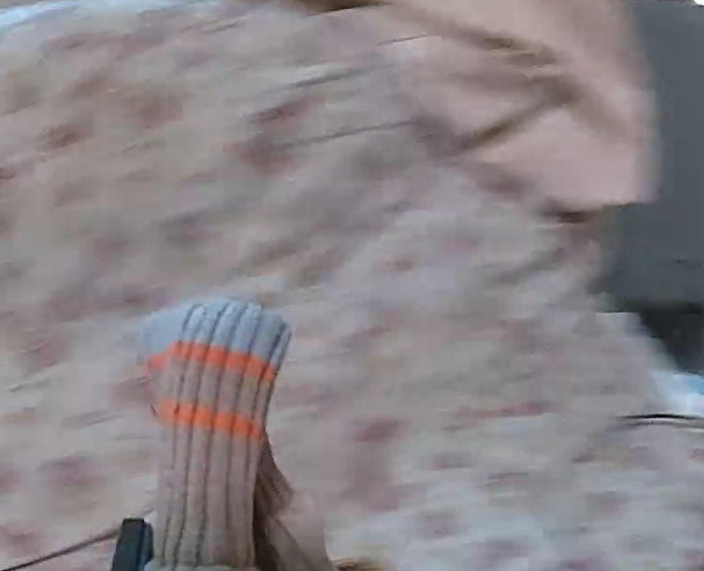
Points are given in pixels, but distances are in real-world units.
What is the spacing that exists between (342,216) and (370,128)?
89mm

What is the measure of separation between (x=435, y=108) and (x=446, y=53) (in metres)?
0.063

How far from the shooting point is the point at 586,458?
1.438 feet

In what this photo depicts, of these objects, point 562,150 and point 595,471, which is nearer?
point 595,471

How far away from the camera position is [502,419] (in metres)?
0.498

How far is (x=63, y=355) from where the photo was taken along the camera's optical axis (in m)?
0.413

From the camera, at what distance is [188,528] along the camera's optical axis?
8.2 cm

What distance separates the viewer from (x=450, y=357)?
0.506m

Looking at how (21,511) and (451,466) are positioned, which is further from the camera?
(451,466)

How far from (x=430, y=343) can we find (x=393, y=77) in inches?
9.96

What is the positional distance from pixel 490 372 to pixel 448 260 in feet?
0.372

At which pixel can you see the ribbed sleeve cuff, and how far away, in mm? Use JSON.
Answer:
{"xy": [215, 425], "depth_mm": 88}

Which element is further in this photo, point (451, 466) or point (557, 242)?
point (557, 242)

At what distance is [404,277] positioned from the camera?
0.506 metres

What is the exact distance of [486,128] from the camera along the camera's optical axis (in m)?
0.537

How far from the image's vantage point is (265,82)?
0.470m

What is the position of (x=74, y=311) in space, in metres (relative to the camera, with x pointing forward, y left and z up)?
(0.419, 0.227, -0.017)

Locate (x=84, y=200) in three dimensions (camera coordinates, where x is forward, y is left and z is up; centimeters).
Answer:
(41.6, 21.3, 7.7)
